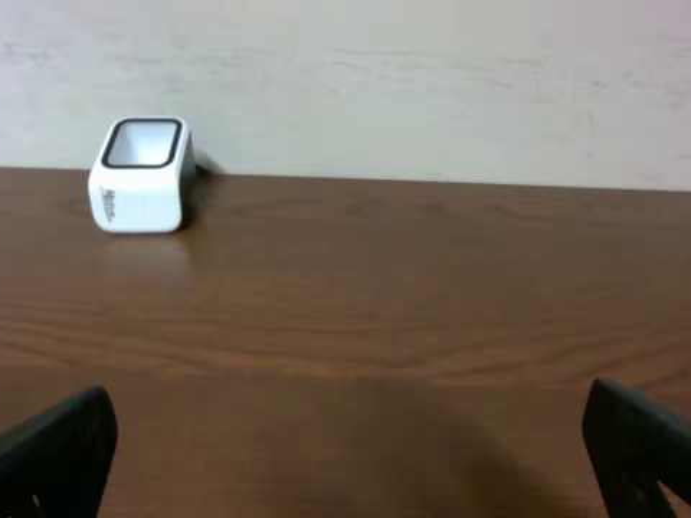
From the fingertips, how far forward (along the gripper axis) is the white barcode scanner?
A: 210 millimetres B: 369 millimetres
B: 369 millimetres
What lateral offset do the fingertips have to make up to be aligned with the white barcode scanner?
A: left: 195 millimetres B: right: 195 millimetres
A: left: 195 millimetres
